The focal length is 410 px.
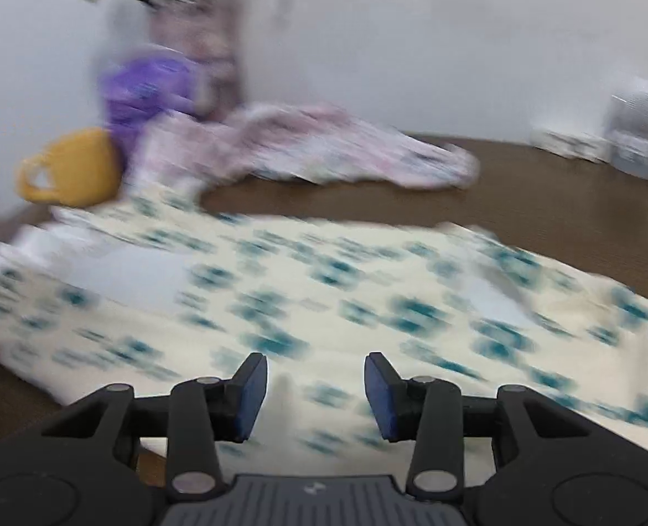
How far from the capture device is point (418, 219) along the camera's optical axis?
0.35 m

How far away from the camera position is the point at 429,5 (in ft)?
1.66

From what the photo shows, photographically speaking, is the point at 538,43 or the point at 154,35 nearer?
the point at 538,43

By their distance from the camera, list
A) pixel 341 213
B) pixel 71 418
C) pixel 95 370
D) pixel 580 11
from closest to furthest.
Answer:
pixel 71 418, pixel 95 370, pixel 341 213, pixel 580 11

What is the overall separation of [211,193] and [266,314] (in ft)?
0.77

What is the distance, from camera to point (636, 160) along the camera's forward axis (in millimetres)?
436

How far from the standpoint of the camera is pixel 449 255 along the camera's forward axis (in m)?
0.27

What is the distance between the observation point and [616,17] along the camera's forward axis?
0.40 metres

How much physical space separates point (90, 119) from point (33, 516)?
104.5cm

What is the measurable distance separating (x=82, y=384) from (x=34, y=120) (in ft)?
3.74

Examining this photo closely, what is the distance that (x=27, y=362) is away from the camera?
203mm

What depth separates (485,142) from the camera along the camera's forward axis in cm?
54.2

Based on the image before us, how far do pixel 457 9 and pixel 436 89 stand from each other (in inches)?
5.19

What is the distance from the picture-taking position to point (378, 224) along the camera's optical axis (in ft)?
1.13

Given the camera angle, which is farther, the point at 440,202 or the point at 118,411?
the point at 440,202

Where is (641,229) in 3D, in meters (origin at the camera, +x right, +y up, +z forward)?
(0.307, 0.032, 0.312)

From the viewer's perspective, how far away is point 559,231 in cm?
31.7

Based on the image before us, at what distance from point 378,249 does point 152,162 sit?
0.983 ft

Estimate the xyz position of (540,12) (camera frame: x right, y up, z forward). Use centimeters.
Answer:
(30.8, 35.4, 44.6)

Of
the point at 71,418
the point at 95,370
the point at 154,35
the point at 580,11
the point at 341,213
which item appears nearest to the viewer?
the point at 71,418

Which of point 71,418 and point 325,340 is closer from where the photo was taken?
point 71,418

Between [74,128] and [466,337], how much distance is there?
105.9cm

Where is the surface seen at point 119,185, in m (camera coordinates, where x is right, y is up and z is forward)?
(-0.272, 0.104, 0.496)
